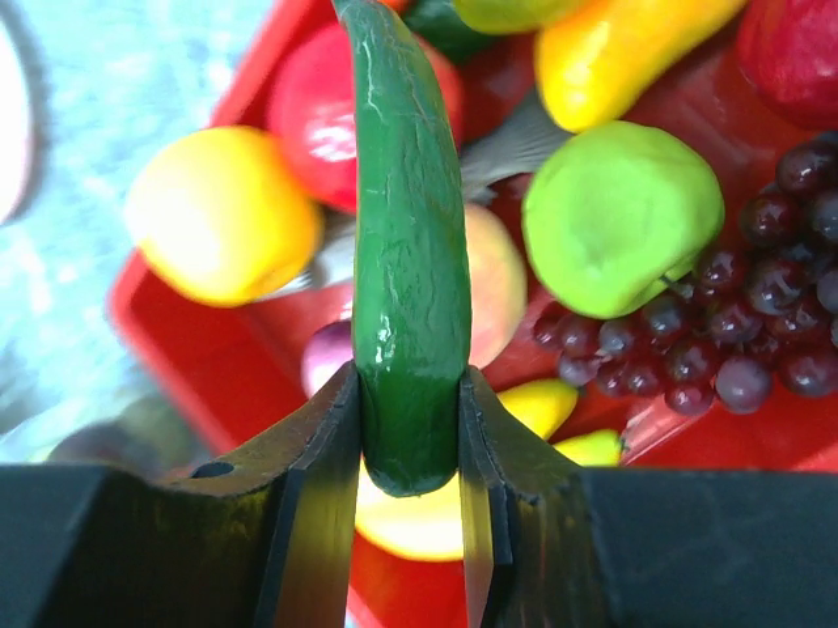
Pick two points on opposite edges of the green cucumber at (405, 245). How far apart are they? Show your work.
Actual size: about 2.7 cm
Opposite edges: (356, 248), (465, 242)
Size in the image = sqrt((465 - 356)^2 + (248 - 242)^2) = 109 px
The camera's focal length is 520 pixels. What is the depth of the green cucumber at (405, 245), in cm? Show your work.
Distance from the camera = focal length * actual size / size in the image = 520 * 2.7 / 109 = 12.9 cm
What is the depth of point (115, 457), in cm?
30.7
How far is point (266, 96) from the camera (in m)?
0.246
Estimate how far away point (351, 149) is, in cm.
20.1
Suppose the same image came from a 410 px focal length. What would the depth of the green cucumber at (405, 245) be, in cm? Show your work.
Distance from the camera = focal length * actual size / size in the image = 410 * 2.7 / 109 = 10.2 cm
